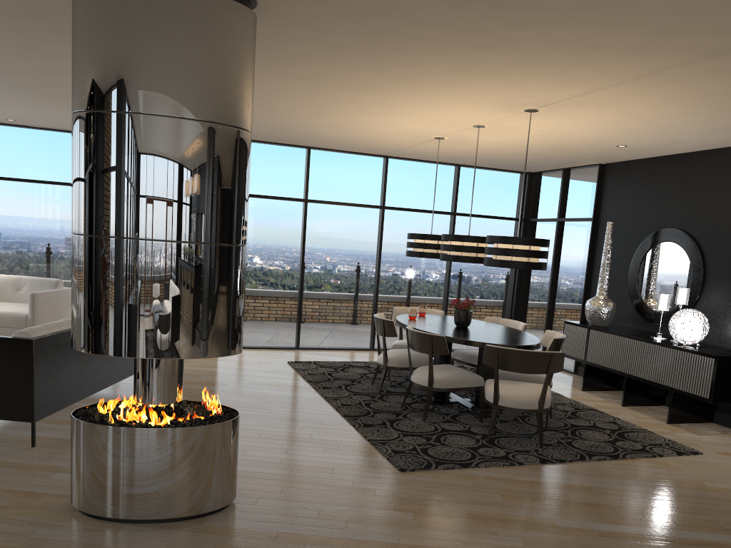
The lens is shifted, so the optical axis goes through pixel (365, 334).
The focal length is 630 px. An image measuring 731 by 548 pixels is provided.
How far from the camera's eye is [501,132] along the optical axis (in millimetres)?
6365

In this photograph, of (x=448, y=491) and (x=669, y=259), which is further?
(x=669, y=259)

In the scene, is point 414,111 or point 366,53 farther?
point 414,111

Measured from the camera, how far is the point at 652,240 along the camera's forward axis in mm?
7143

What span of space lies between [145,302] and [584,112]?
13.0 ft

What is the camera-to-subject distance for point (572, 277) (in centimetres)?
851

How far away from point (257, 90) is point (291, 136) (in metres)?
2.37

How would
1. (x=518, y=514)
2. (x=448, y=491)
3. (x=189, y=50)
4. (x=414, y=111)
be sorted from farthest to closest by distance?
(x=414, y=111) → (x=448, y=491) → (x=518, y=514) → (x=189, y=50)

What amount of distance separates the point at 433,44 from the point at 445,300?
577 centimetres

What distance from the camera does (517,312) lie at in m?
9.63

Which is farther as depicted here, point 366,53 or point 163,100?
point 366,53

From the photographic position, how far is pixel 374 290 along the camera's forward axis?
8.99 metres

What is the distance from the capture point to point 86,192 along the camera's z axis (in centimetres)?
309

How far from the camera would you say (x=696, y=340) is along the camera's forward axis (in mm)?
6066

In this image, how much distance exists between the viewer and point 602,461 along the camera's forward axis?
16.0 ft

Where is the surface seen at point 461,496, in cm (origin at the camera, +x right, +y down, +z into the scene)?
(61, 103, 400)

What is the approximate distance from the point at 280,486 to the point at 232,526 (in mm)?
609

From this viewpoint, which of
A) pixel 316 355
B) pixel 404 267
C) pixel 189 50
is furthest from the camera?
pixel 404 267

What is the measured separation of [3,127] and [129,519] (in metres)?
7.15

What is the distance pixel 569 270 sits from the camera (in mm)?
8569

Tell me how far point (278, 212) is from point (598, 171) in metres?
4.16

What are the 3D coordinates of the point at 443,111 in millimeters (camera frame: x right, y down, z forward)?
(693, -1975, 5586)

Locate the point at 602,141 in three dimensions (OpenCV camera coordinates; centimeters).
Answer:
(244, -198, 647)
